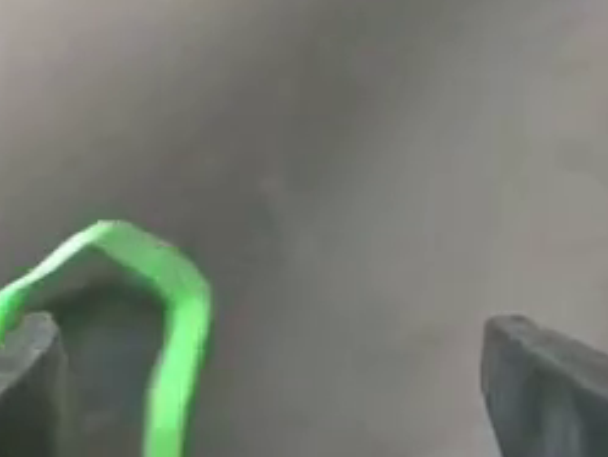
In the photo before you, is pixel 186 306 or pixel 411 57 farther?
pixel 411 57

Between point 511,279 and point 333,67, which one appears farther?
point 333,67

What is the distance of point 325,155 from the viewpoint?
186mm

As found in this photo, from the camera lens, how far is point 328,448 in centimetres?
15.3

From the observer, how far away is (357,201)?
0.592 ft

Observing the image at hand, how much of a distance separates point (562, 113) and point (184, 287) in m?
0.100

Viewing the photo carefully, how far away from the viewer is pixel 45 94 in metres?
0.189

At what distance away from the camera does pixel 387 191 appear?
0.182 m

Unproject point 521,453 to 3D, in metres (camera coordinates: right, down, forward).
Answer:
(0.026, 0.027, 0.100)

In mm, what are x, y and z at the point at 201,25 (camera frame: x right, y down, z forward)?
(-27, -53, 204)

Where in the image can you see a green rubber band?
[115,384]

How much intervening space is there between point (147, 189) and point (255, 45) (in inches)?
1.99

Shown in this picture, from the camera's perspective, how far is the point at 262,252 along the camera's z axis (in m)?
0.172

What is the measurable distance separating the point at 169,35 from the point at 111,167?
4.3cm

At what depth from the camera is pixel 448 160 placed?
18.8cm

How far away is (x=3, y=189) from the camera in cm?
17.5

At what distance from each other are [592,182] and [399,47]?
56mm
